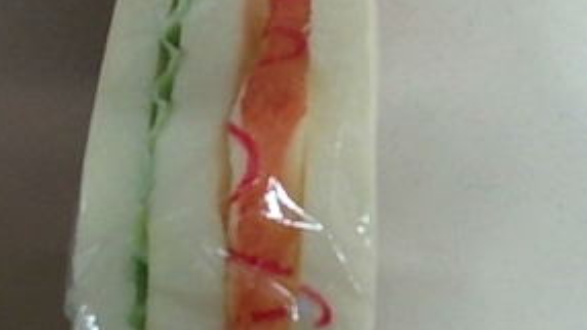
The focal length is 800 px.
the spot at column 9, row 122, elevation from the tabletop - 0.0 centimeters
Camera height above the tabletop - 20.7 centimeters
